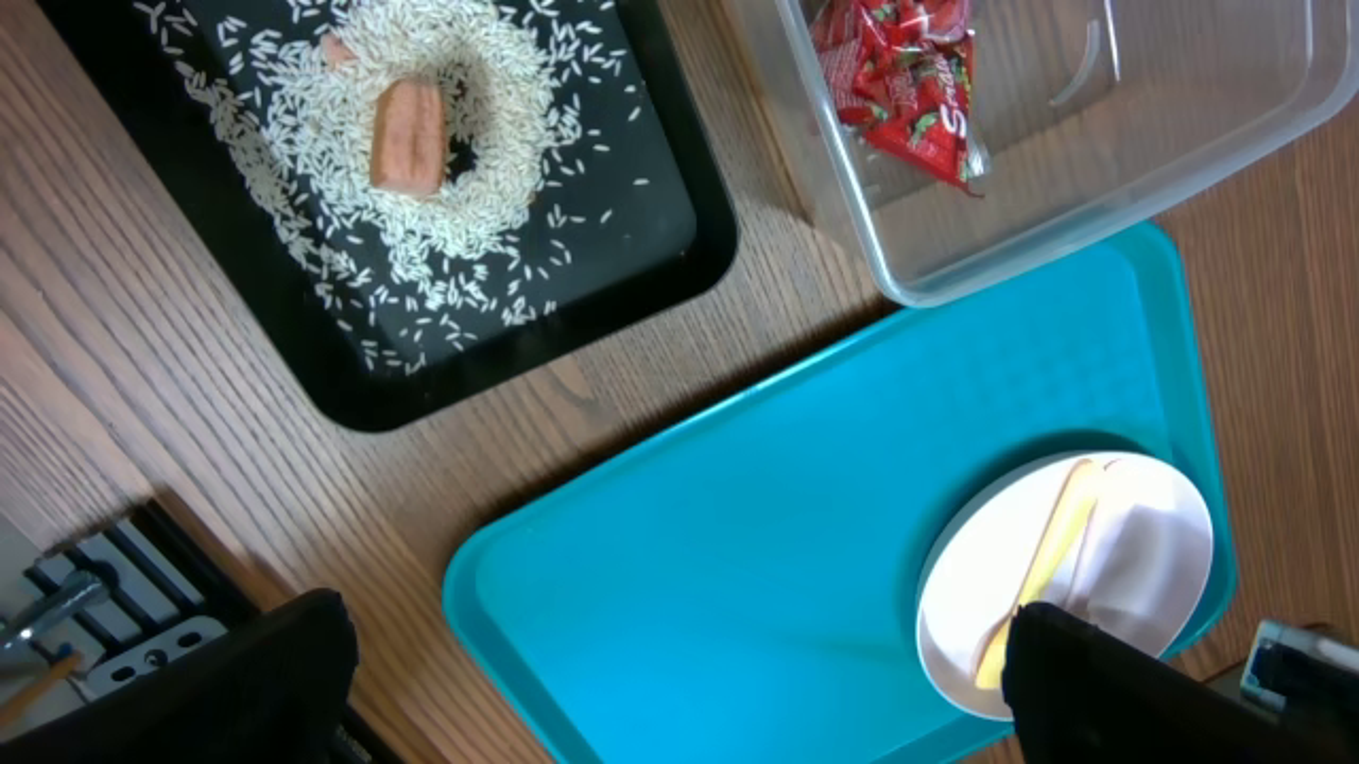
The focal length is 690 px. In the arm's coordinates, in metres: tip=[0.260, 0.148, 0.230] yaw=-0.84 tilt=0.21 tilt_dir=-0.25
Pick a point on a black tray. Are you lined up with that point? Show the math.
Black tray: at (629, 279)
Where the gripper would land: (592, 286)
Gap right in the image ≈ 0.018 m
Gap up in the image ≈ 0.003 m
Image right, in the arm's axes = (cos(yaw), sin(yaw)) = (cos(-0.84), sin(-0.84)) = (0.667, -0.745)
Image up, in the arm's axes = (-sin(yaw), cos(yaw)) = (0.745, 0.667)
Move = gap right × image right + gap up × image up = 0.018 × (0.667, -0.745) + 0.003 × (0.745, 0.667) = (0.014, -0.011) m
Goal = tip + move = (0.260, 0.148) + (0.014, -0.011) = (0.274, 0.137) m
Length of the move = √(0.014² + (-0.011)²) = 0.018 m
Lined up (within 0.02 m)? 0.018 < 0.02, so yes
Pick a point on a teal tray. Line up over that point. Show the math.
Teal tray: at (682, 603)
Where the gripper would land: (592, 286)
Gap right in the image ≈ 0.045 m
Gap up in the image ≈ -0.180 m
Image right, in the arm's axes = (cos(yaw), sin(yaw)) = (cos(-0.84), sin(-0.84)) = (0.667, -0.745)
Image up, in the arm's axes = (-sin(yaw), cos(yaw)) = (0.745, 0.667)
Move = gap right × image right + gap up × image up = 0.045 × (0.667, -0.745) + (-0.180) × (0.745, 0.667) = (-0.104, -0.154) m
Goal = tip + move = (0.260, 0.148) + (-0.104, -0.154) = (0.156, -0.006) m
Length of the move = √((-0.104)² + (-0.154)²) = 0.186 m
Lined up before the move (within 0.02 m)? 0.186 ≥ 0.02, so no
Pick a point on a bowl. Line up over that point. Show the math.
Bowl: at (1130, 580)
Where the gripper would land: (592, 286)
Gap right in the image ≈ 0.325 m
Gap up in the image ≈ -0.188 m
Image right, in the arm's axes = (cos(yaw), sin(yaw)) = (cos(-0.84), sin(-0.84)) = (0.667, -0.745)
Image up, in the arm's axes = (-sin(yaw), cos(yaw)) = (0.745, 0.667)
Move = gap right × image right + gap up × image up = 0.325 × (0.667, -0.745) + (-0.188) × (0.745, 0.667) = (0.077, -0.368) m
Goal = tip + move = (0.260, 0.148) + (0.077, -0.368) = (0.337, -0.220) m
Length of the move = √(0.077² + (-0.368)²) = 0.376 m
Lined up before the move (within 0.02 m)? 0.376 ≥ 0.02, so no
